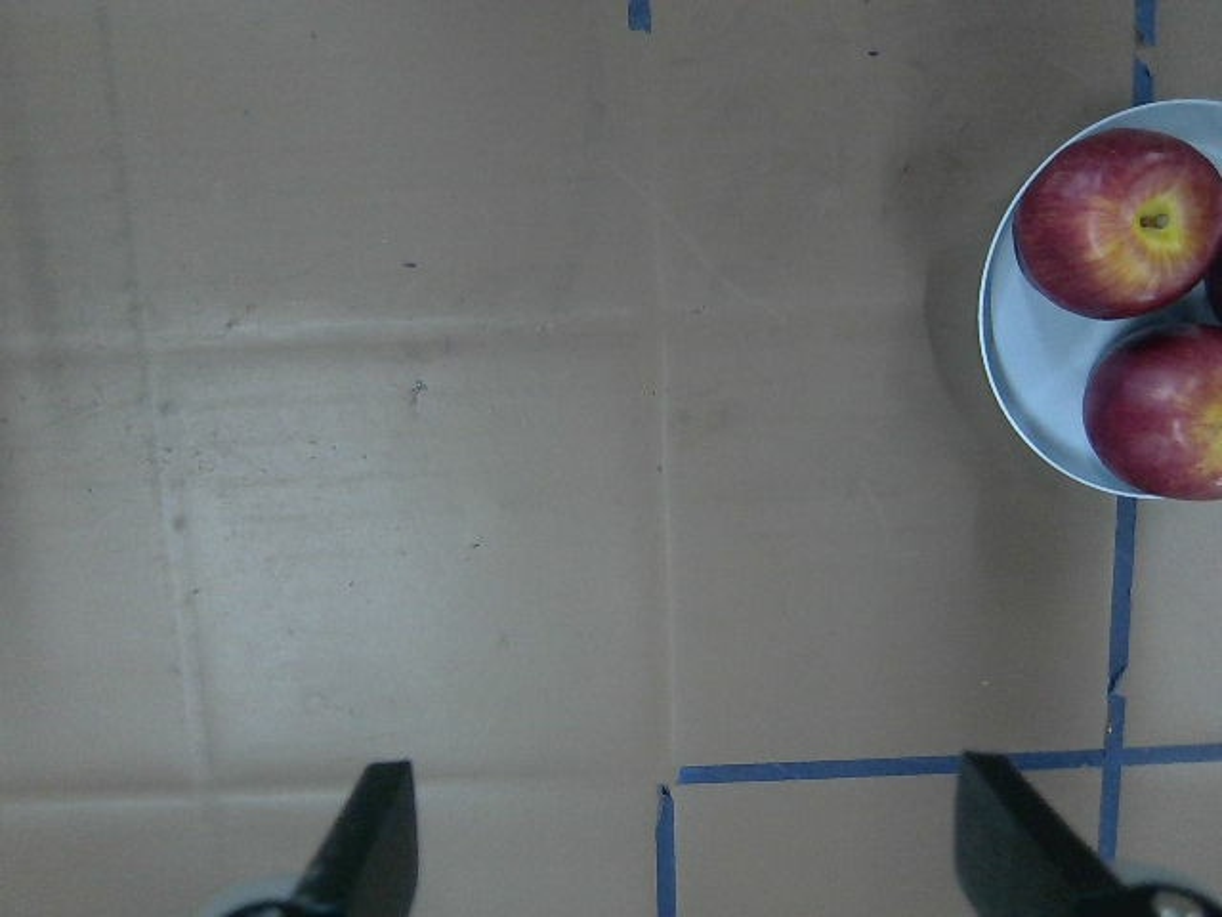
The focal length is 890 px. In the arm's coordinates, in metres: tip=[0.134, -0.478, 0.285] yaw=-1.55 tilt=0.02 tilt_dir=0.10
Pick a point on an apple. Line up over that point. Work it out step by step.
Apple: at (1117, 220)
Spot straight below the gripper: (642, 524)
Offset right in the picture ≈ 0.192 m
Offset up in the picture ≈ 0.131 m
Picture right, in the arm's axes = (cos(yaw), sin(yaw)) = (cos(-1.55), sin(-1.55)) = (0.021, -1.000)
Picture up, in the arm's axes = (-sin(yaw), cos(yaw)) = (1.000, 0.021)
Move = offset right × picture right + offset up × picture up = 0.192 × (0.021, -1.000) + 0.131 × (1.000, 0.021) = (0.135, -0.189) m
New position = tip + move = (0.134, -0.478) + (0.135, -0.189) = (0.269, -0.667) m
Length of the move = √(0.135² + (-0.189)²) = 0.232 m
Lined up before moving (within 0.02 m)? 0.232 ≥ 0.02, so no
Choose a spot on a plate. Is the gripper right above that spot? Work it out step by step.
Plate: at (1041, 348)
Spot straight below the gripper: (642, 524)
Offset right in the picture ≈ 0.194 m
Offset up in the picture ≈ 0.082 m
Picture right, in the arm's axes = (cos(yaw), sin(yaw)) = (cos(-1.55), sin(-1.55)) = (0.021, -1.000)
Picture up, in the arm's axes = (-sin(yaw), cos(yaw)) = (1.000, 0.021)
Move = offset right × picture right + offset up × picture up = 0.194 × (0.021, -1.000) + 0.082 × (1.000, 0.021) = (0.086, -0.192) m
New position = tip + move = (0.134, -0.478) + (0.086, -0.192) = (0.220, -0.670) m
Length of the move = √(0.086² + (-0.192)²) = 0.210 m
Lined up (within 0.02 m)? 0.210 ≥ 0.02, so no
